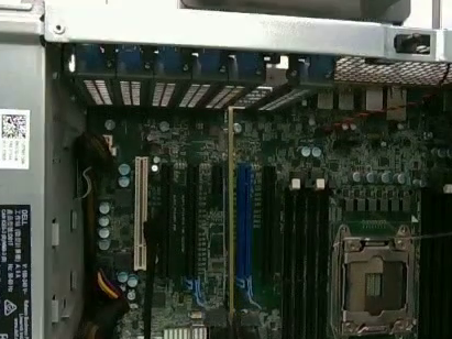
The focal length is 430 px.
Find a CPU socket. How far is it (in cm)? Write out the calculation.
Location: (372, 269)
Opposite edges: (373, 238), (373, 335)
Apparent size = 335 - 238 = 97 px
True size ≈ 8.2 cm
Depth = focal length · true size / apparent size = 430 · 8.2 / 97 = 36.4 cm
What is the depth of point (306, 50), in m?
0.20
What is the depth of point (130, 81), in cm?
24.4
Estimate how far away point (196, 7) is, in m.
0.36
